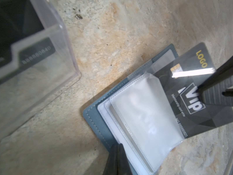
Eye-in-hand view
(1) Let me know the depth of the dark grey plastic Vip card seen at (186, 97). (in centimetres) A rough figure will do.
Solution: ~10 cm
(2) If you measured straight from the dark grey plastic Vip card seen at (186, 97) to the spot at (71, 128) with a ruler, what would you get (centimetres)? A rough figure will do.
Solution: ~11 cm
(3) Depth estimate for the spot at (197, 32), please. (in centimetres) A rough figure will do.
Solution: ~20 cm
(4) In terms of depth, which comes first from the camera: the spot at (71, 128) or the spot at (208, 8)?
Solution: The spot at (71, 128)
(5) checking depth order, the spot at (224, 167) or the spot at (46, 53) nearer the camera?
Solution: The spot at (46, 53)
